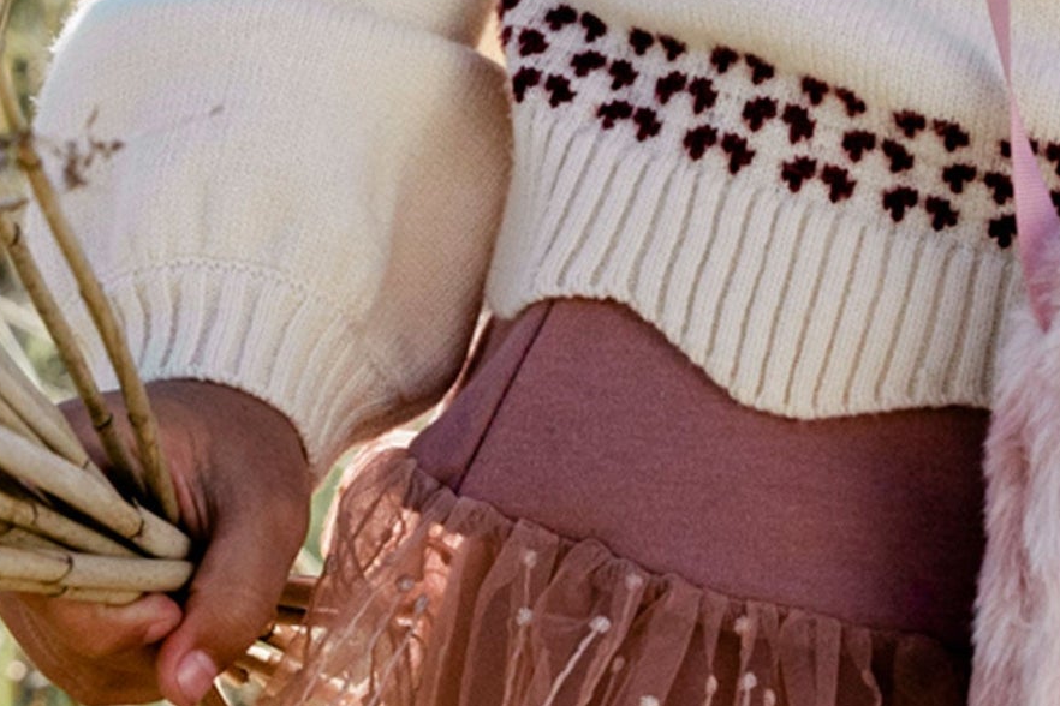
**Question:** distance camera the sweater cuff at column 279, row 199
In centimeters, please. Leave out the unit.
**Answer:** 98.8

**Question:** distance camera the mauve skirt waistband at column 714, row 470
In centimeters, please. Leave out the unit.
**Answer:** 95.8

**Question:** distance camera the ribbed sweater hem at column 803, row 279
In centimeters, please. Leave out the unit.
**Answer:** 96.5

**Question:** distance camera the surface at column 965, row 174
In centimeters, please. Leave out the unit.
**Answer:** 98.2

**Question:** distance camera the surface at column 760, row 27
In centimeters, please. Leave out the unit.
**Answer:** 96.8

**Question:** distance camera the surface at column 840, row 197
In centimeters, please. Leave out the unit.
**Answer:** 97.7

